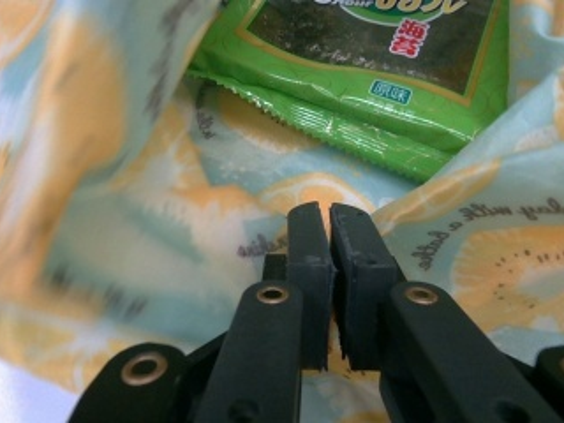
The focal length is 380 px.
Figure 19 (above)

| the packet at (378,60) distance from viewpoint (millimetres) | 131 |
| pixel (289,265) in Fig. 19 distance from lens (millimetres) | 74 |
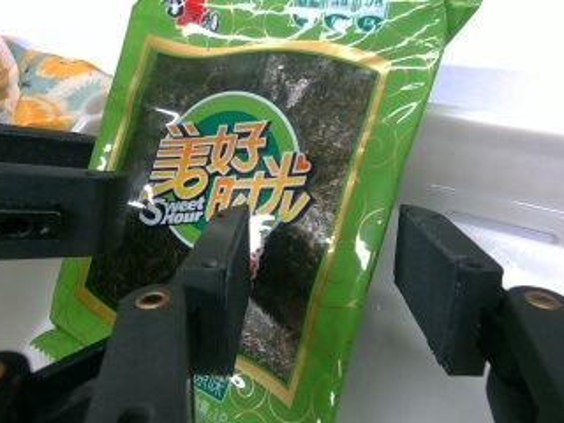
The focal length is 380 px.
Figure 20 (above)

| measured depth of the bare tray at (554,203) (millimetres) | 121 |
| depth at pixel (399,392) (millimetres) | 113 |
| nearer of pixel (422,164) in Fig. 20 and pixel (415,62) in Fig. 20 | pixel (415,62) in Fig. 20 |
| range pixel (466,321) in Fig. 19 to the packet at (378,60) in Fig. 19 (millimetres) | 99 |
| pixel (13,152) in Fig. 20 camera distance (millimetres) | 129 |
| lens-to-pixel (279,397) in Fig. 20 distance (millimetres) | 99 |
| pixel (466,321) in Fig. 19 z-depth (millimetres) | 61 |
